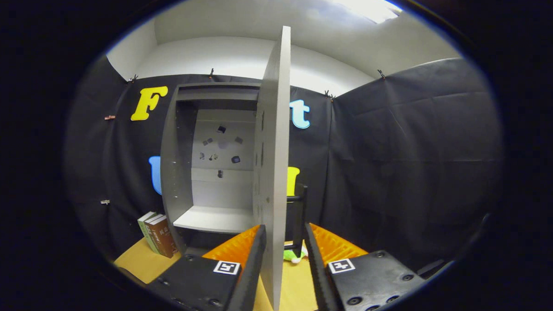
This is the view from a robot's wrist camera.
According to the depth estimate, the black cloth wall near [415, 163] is 0.514 meters from the camera.
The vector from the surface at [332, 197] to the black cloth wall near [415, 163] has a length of 0.765 meters.
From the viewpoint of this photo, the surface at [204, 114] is 0.784 meters away.
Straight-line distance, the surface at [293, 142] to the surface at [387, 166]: 0.716 meters.
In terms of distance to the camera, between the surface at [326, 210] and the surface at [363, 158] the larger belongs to the surface at [326, 210].
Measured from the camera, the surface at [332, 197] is 1.150 meters away.
